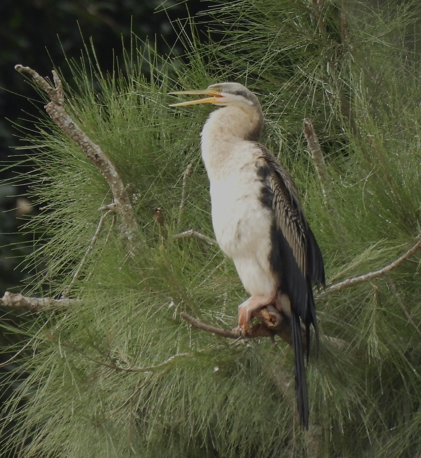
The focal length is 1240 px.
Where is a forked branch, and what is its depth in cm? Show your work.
Location: (88, 151)
Endpoints: (18, 64), (138, 232)
Size in the image = √((138 - 18)² + (232 - 64)²) = 206 px
Actual size ≈ 41.2 cm
Distance = focal length × actual size / size in the image = 1240 × 41.2 / 206 = 248.0 cm
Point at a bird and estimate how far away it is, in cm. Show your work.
Location: (260, 220)
Endpoints: (218, 85), (306, 428)
Size in the image = √((306 - 218)² + (428 - 85)²) = 354 px
Actual size ≈ 68.9 cm
Distance = focal length × actual size / size in the image = 1240 × 68.9 / 354 = 241.3 cm
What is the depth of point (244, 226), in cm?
239.5
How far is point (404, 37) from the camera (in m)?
2.888
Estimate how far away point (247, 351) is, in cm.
236.6
